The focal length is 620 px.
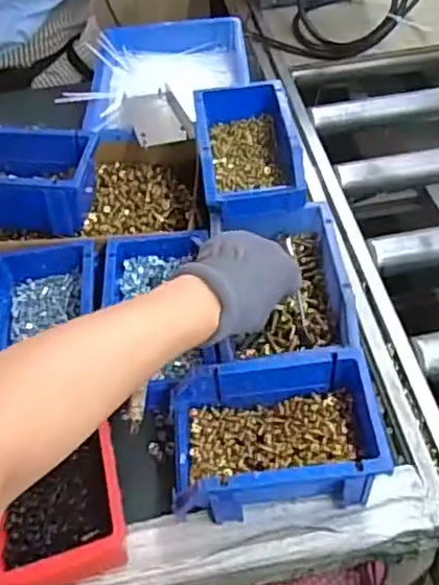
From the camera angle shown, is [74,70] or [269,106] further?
[74,70]

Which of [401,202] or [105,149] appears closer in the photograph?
[105,149]

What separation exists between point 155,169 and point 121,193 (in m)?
0.058

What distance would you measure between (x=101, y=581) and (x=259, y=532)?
0.120 meters

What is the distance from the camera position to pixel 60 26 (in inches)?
47.05

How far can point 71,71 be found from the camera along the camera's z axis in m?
1.222

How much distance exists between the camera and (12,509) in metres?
0.499

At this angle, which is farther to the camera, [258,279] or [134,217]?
[134,217]

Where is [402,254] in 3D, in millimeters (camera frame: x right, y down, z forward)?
(219, -45, 730)

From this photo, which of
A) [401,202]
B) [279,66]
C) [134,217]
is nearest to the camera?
[134,217]

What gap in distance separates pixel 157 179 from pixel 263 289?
0.290 meters

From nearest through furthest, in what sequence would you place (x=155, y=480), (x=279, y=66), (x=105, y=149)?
(x=155, y=480)
(x=105, y=149)
(x=279, y=66)

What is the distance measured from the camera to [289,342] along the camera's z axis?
1.865 feet

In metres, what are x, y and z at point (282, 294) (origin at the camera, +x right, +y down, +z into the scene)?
(0.052, 0.001, 0.507)

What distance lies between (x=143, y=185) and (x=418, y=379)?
367 mm

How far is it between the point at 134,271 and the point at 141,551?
9.98 inches

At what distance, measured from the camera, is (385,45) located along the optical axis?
40.10 inches

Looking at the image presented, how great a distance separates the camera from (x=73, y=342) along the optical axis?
0.363m

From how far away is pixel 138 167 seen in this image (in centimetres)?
74.4

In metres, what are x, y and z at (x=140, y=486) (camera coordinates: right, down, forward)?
(-0.063, 0.155, 0.521)

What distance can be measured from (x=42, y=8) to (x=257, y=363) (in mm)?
928

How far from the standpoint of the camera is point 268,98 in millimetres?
698

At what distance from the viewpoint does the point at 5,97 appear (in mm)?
1242
